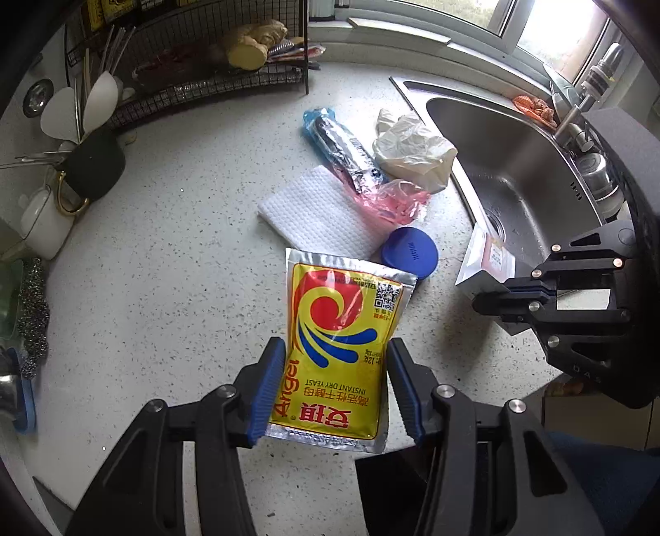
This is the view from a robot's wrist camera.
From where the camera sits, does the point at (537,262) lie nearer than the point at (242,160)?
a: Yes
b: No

b

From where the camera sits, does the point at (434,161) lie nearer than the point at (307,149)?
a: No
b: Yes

b

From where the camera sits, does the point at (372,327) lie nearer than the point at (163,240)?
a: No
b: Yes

b

